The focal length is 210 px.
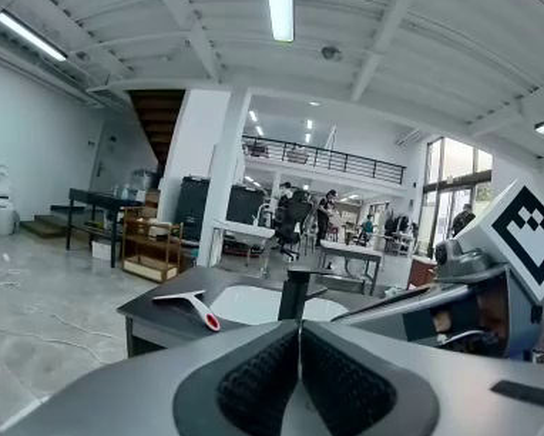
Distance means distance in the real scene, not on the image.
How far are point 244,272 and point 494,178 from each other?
5493mm

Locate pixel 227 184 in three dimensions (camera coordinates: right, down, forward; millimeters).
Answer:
(-588, -434, 2784)

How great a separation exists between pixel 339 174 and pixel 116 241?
4275 millimetres

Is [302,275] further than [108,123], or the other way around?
[108,123]

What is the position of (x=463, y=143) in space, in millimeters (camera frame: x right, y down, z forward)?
(2947, -1171, 2482)

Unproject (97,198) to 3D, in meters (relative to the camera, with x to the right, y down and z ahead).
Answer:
(-2.282, -0.237, 2.446)

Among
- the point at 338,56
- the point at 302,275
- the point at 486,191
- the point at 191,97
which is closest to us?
the point at 302,275

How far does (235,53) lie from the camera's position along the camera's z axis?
7.680 ft

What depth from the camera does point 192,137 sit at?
3.27 m

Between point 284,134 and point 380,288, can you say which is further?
point 284,134

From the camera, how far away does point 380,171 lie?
4.56 metres

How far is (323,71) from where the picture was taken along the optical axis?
7.738 ft

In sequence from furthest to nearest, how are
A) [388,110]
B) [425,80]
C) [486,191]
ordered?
[486,191] > [388,110] > [425,80]

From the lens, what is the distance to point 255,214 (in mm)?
2871

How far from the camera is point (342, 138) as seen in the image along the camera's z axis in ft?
14.69

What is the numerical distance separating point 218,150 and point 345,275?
225.8 cm

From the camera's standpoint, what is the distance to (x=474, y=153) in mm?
4109

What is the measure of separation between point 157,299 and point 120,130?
206.11 inches

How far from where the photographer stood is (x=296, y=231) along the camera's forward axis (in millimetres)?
3328

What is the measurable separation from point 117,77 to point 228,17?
246.3 centimetres

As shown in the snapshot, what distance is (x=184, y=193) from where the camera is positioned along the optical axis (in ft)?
10.21

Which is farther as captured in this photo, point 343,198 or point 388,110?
point 343,198

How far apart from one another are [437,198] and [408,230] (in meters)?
1.25
